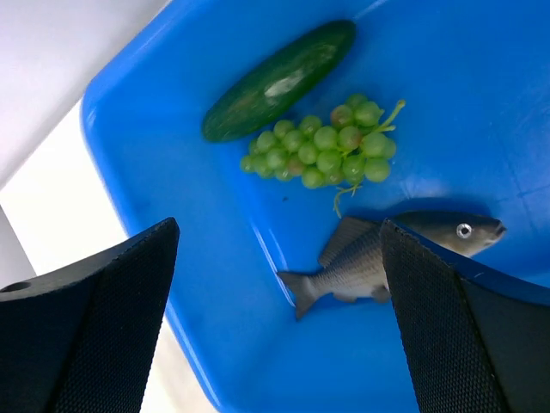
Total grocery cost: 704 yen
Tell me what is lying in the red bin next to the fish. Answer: The bin is blue, not red, and it also holds a cucumber and a bunch of green grapes.
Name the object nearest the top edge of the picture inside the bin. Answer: A cucumber
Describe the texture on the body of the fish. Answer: The fish's body has a scaly pattern in grey and brown tones.
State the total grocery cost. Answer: The total grocery cost is 704 yen.
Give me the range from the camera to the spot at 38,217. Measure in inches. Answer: 22.9 in.
